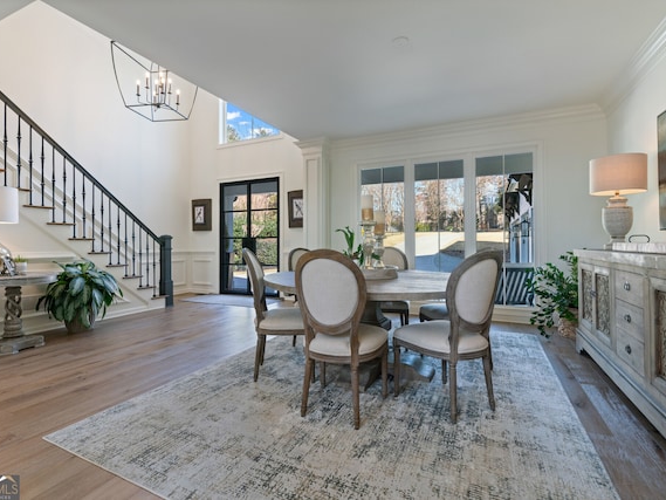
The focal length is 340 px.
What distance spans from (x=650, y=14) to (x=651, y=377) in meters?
2.36

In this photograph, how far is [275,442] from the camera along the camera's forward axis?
5.37 ft

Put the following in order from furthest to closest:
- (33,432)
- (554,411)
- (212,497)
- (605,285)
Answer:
(605,285) > (554,411) > (33,432) > (212,497)

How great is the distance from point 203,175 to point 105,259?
301 cm

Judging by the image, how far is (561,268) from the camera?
4163mm

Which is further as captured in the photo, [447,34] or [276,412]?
[447,34]

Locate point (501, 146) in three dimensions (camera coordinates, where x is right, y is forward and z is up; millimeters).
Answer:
(2099, 4357, 1290)

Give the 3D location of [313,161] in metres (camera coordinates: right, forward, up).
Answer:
(-0.32, 5.23, 1.37)

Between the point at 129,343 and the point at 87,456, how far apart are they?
1.99 meters

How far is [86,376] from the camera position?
243 centimetres

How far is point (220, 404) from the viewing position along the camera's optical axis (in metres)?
2.02

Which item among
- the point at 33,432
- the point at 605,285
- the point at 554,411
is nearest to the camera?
the point at 33,432

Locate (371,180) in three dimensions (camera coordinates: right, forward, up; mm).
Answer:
(566, 5122, 1033)

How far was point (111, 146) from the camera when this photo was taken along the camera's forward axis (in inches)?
218

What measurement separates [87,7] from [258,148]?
14.1 ft

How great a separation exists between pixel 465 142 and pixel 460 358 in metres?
3.46

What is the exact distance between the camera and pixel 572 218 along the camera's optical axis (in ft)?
13.4

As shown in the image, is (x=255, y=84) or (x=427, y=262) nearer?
(x=255, y=84)

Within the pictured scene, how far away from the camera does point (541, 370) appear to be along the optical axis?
2.66m

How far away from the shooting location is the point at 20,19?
4.37 m

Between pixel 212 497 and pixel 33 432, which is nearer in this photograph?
pixel 212 497

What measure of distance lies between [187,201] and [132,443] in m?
6.08

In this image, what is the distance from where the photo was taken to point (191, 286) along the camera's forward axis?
689 cm
